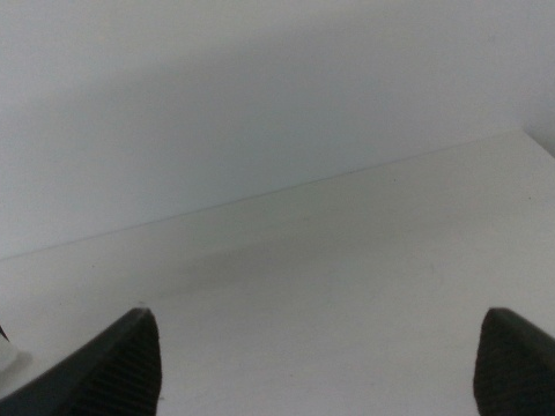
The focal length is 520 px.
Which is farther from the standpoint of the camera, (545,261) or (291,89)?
(291,89)

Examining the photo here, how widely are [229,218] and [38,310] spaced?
0.231 metres

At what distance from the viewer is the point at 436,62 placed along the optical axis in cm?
58.2

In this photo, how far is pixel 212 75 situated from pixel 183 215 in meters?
0.188

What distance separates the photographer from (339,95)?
0.603 m

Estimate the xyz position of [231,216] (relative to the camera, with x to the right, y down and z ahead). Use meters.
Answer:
(-0.056, 0.011, 0.636)

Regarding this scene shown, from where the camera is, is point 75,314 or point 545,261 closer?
point 545,261

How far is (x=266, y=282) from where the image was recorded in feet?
1.589

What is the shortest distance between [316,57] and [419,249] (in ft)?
0.827

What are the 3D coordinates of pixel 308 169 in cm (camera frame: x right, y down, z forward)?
(3.8, -4.8, 64.8)

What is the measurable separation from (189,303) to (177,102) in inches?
9.73

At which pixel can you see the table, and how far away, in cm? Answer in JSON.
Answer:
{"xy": [384, 254], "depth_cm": 46.9}

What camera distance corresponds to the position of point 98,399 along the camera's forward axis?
0.290 ft

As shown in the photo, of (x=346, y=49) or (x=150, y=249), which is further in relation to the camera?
(x=150, y=249)

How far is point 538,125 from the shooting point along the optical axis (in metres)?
0.611

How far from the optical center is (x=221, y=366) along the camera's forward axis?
399 mm

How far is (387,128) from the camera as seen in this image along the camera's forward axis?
620 mm

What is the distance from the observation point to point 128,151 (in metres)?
0.645
